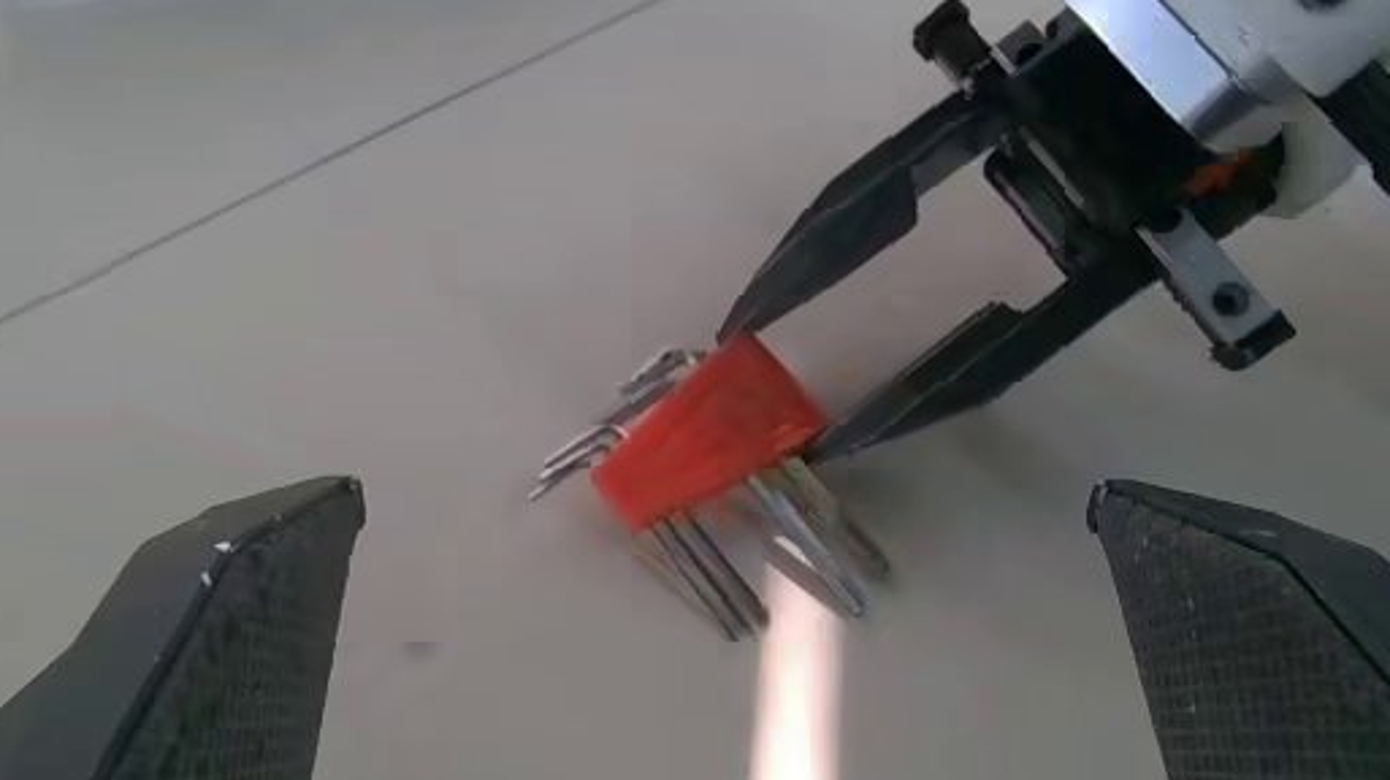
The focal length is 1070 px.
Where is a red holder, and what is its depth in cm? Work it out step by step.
Pixel: (743, 413)
Opposite edges: (618, 515), (790, 375)
Apparent span = sqrt((790 - 618)^2 + (515 - 375)^2) = 222 px
Real span: about 4.9 cm
Distance = focal length * real span / apparent span = 1070 * 4.9 / 222 = 23.6 cm
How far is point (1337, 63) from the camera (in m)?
0.15
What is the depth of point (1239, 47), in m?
0.16
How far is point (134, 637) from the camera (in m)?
0.07
